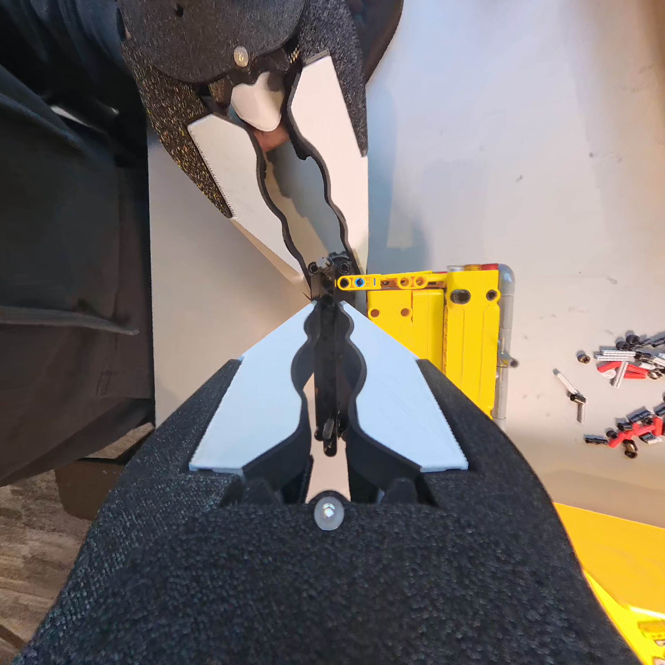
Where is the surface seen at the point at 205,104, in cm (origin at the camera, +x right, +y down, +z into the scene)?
(-5.7, -10.3, 12.6)

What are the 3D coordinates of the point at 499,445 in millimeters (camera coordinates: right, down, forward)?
(41, 28, 68)

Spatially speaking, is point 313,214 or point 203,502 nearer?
point 203,502

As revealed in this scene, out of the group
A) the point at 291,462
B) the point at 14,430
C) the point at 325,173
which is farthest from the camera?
the point at 14,430

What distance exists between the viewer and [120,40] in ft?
0.543

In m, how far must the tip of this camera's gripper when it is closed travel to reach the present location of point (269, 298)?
0.125

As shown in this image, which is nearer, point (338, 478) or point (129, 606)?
point (129, 606)

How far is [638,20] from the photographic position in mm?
193

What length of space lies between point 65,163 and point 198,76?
0.577 ft

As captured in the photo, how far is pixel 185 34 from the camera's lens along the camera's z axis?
4.28 inches

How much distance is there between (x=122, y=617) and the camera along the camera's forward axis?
0.131 ft

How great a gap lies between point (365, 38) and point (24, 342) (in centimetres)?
32.2

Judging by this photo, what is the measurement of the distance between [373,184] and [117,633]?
263mm

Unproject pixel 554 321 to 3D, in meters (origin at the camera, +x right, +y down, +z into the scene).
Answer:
(0.188, -0.009, 0.236)

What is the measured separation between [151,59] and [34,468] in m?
0.339

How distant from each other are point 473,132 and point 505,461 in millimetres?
251

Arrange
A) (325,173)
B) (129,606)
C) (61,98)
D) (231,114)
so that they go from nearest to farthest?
(129,606), (325,173), (231,114), (61,98)

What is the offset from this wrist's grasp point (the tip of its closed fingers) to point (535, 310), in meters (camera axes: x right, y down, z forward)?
(0.172, -0.004, 0.084)

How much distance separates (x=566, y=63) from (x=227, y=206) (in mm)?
266

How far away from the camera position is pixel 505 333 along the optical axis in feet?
0.456

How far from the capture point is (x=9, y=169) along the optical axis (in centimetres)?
17.6

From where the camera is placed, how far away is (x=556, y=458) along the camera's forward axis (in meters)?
0.258

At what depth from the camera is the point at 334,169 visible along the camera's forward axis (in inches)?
5.45

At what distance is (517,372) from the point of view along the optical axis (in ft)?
0.814

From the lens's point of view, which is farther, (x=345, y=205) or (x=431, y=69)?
(x=431, y=69)

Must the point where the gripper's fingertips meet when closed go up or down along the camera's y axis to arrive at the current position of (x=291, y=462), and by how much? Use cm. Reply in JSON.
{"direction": "down", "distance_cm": 4.7}

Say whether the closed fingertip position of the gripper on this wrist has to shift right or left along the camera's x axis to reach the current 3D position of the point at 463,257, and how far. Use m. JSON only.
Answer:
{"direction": "right", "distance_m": 0.111}
